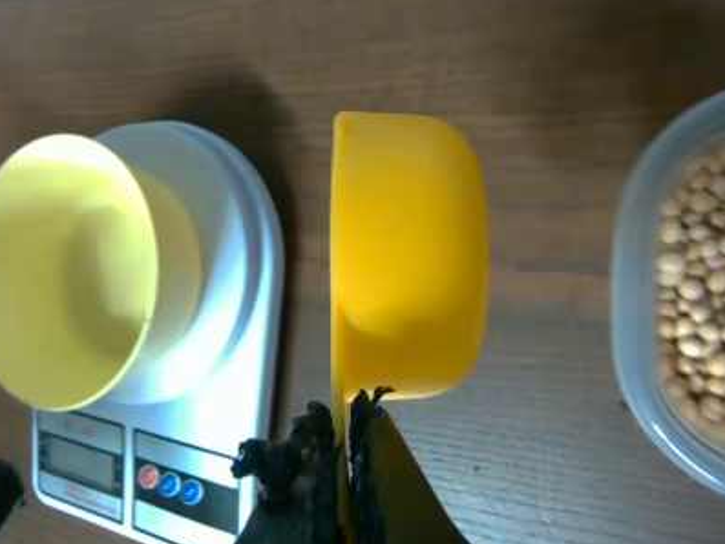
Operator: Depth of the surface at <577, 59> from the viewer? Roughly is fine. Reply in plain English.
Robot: Its depth is about 25 cm.
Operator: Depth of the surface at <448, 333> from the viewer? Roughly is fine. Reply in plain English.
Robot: Its depth is about 10 cm.
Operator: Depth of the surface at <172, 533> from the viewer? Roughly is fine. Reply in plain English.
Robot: Its depth is about 30 cm.
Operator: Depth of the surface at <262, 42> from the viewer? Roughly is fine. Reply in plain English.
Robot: Its depth is about 31 cm.
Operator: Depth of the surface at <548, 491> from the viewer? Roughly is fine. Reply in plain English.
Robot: Its depth is about 25 cm.
